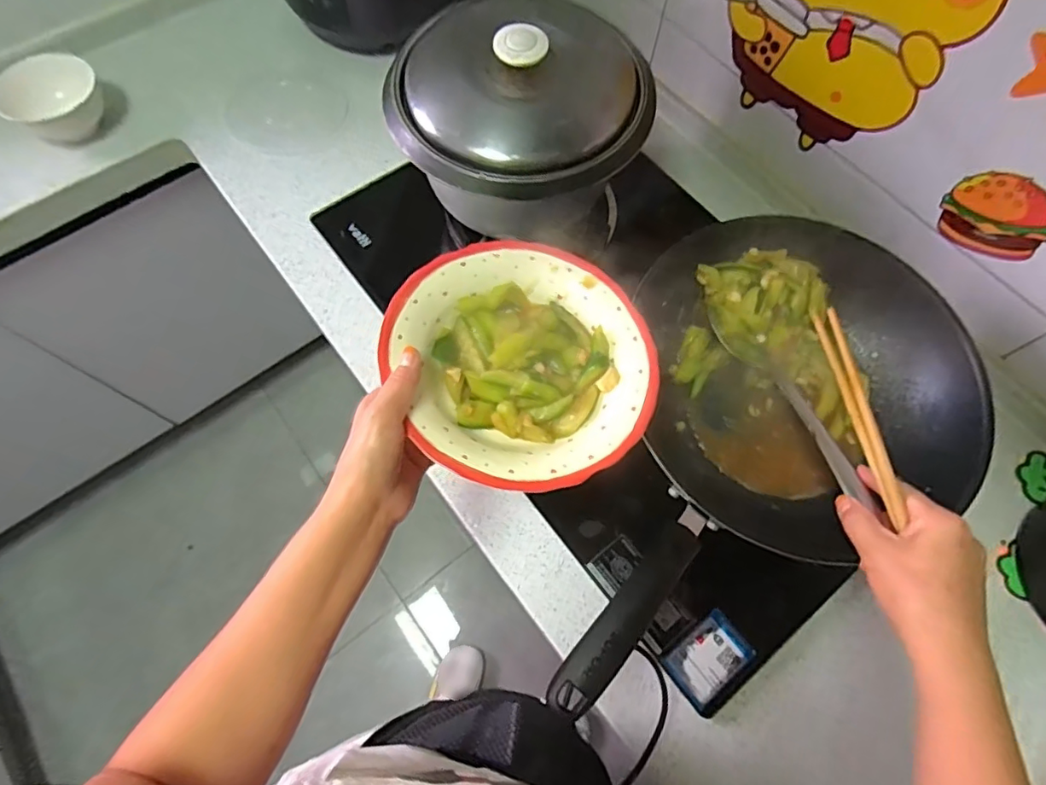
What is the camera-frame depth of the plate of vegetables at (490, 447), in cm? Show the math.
Opposite edges: (378, 366), (658, 366)
Actual size across the view ≈ 21.7 cm
Size in the image = 658 - 378 = 280 px
Focal length ≈ 550 px
Depth = focal length × actual size / size in the image = 550 × 21.7 / 280 = 42.6 cm
